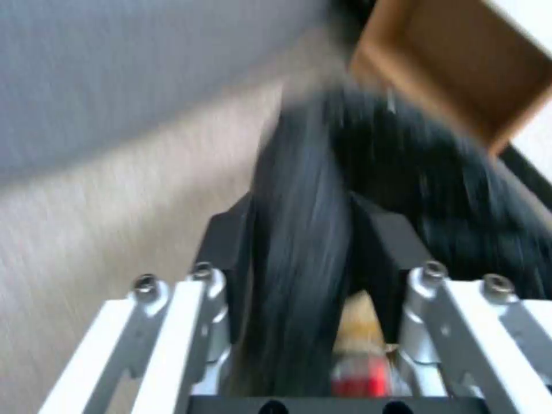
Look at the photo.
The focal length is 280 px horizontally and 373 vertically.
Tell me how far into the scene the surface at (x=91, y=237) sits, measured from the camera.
0.370 m

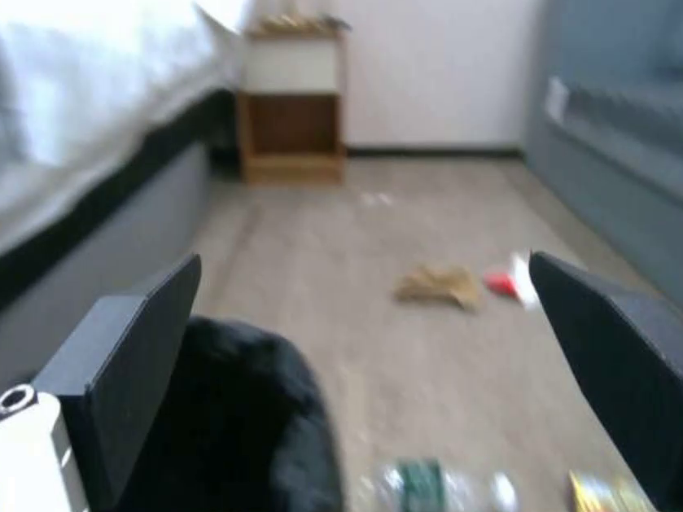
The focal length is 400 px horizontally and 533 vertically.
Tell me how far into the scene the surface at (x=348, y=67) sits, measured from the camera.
1.771 m

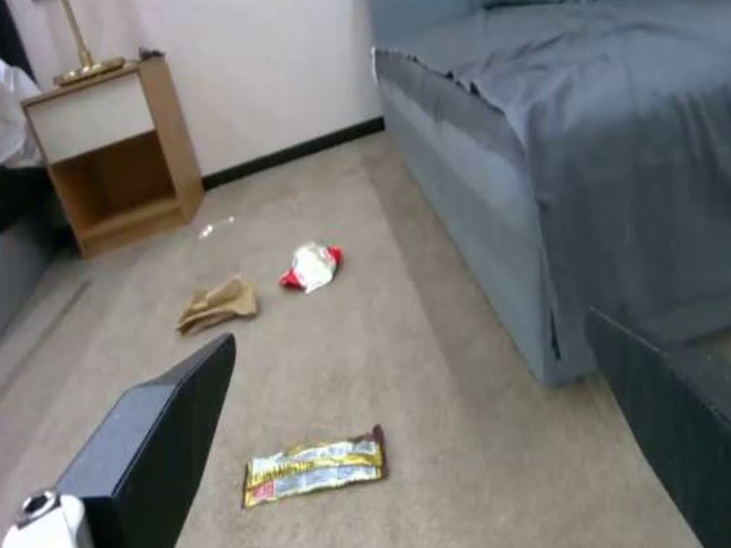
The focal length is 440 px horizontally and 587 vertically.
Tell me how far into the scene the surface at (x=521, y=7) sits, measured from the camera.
1.279 m

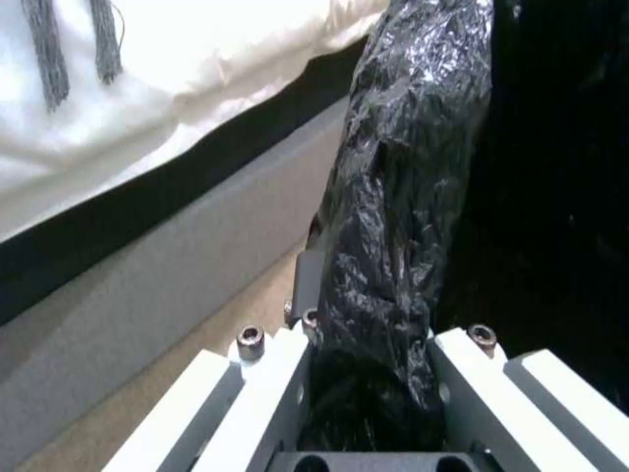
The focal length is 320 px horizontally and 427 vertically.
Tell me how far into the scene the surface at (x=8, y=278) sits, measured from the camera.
0.288 m

